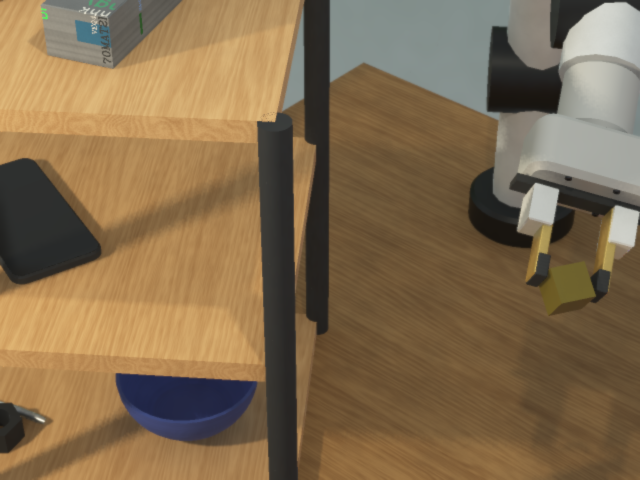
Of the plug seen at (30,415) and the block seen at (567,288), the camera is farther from the plug.
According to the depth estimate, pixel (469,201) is 139 cm from the camera.
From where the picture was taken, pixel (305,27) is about 107 cm away.
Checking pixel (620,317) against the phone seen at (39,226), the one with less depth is the phone seen at (39,226).
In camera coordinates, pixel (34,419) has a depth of 114 cm.
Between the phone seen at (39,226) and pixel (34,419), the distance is 20 cm.
